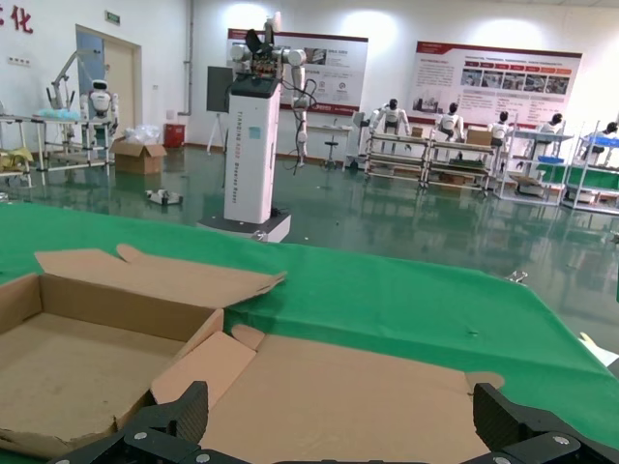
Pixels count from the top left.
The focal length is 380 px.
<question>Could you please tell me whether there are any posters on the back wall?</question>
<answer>Yes, there are.</answer>
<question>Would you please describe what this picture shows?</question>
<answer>An open cardboard box sits on a green-covered surface in front of a gripper, with several robots, shelves and wall posters in the large room behind.</answer>
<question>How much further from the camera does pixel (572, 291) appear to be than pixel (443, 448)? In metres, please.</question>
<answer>2.52</answer>
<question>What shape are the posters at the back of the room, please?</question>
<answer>Rectangular</answer>
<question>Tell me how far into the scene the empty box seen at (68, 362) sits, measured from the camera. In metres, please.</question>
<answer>0.40</answer>
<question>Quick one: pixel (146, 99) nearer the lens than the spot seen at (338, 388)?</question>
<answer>nope</answer>
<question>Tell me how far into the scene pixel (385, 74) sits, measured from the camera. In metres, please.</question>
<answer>6.37</answer>
